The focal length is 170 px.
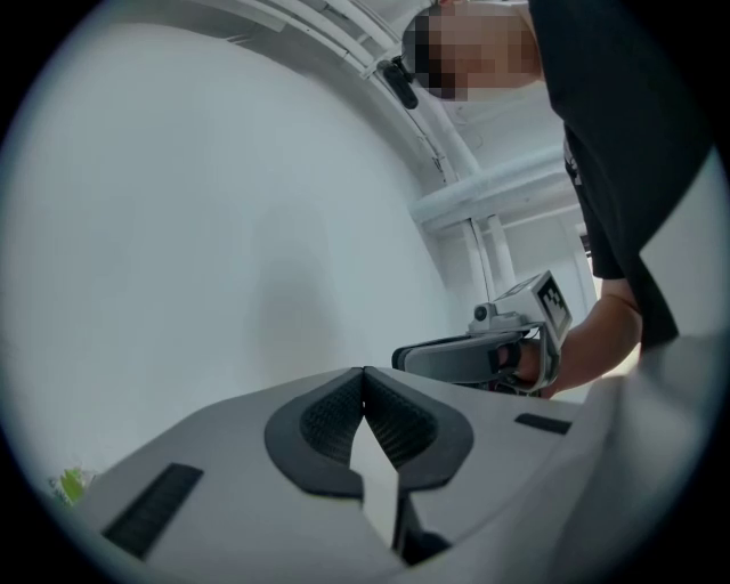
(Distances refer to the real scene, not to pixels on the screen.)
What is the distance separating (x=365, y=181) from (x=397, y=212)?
0.29 metres

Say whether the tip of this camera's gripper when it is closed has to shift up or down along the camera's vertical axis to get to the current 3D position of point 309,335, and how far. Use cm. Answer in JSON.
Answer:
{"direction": "down", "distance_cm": 7.4}

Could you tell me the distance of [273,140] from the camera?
1.515 ft

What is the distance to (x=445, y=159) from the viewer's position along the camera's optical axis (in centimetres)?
129.7

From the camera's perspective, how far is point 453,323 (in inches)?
54.54

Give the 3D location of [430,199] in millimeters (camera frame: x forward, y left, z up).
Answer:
(1092, -468, 652)

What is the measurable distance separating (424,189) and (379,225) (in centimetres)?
115.1

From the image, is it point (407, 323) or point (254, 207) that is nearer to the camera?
point (254, 207)

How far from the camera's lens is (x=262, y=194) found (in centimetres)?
42.4

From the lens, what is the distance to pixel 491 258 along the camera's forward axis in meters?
1.13

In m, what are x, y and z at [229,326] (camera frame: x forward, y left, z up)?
(0.322, 0.299, -0.080)

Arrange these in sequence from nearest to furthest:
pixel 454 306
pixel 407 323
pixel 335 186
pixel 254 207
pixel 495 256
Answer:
pixel 254 207
pixel 335 186
pixel 407 323
pixel 495 256
pixel 454 306

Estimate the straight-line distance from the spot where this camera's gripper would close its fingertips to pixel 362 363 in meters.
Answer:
0.52

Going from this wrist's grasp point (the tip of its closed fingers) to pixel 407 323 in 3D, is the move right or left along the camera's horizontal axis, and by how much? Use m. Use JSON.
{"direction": "right", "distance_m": 0.213}

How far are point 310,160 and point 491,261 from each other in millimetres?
1331

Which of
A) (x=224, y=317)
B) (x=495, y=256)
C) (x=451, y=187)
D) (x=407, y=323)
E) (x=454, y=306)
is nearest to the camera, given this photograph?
(x=224, y=317)

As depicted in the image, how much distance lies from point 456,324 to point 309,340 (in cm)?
132.2

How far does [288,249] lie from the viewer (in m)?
0.46

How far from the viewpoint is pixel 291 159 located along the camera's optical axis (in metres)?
0.51

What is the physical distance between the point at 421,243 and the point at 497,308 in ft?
3.71

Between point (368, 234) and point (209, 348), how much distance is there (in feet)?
2.30

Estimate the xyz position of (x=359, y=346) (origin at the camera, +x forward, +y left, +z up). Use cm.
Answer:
(59.2, 1.7, -19.7)

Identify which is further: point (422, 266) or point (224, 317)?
point (422, 266)

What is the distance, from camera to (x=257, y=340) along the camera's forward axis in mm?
360

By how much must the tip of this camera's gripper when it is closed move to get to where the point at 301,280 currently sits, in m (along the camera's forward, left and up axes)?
(0.370, 0.189, 0.085)

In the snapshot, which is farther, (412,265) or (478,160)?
(478,160)

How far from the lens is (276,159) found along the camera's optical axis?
0.47m
